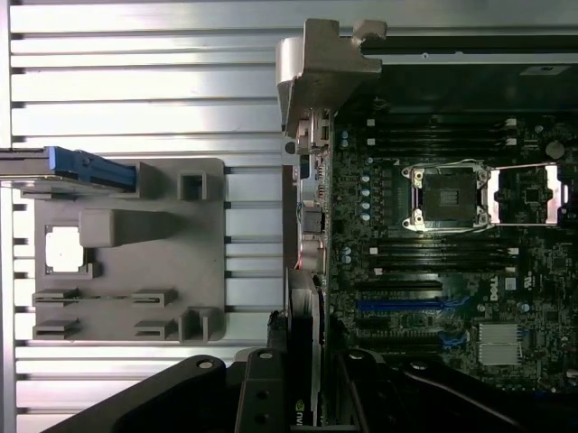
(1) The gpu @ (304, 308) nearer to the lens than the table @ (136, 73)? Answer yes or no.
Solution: yes
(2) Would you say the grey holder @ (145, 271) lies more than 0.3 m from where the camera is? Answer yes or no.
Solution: yes
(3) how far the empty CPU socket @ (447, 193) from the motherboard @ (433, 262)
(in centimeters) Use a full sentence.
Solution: Between the empty CPU socket @ (447, 193) and the motherboard @ (433, 262), the distance is 7.6 cm.
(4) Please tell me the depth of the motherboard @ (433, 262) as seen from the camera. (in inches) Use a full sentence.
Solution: Seen from the camera, the motherboard @ (433, 262) lies at a depth of 15.1 in.
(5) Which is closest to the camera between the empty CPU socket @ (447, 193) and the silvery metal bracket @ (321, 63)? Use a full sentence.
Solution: Of the empty CPU socket @ (447, 193) and the silvery metal bracket @ (321, 63), nearest the camera position is the silvery metal bracket.
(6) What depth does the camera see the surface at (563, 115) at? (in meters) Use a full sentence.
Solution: The range from the camera to the surface at (563, 115) is 0.380 m.
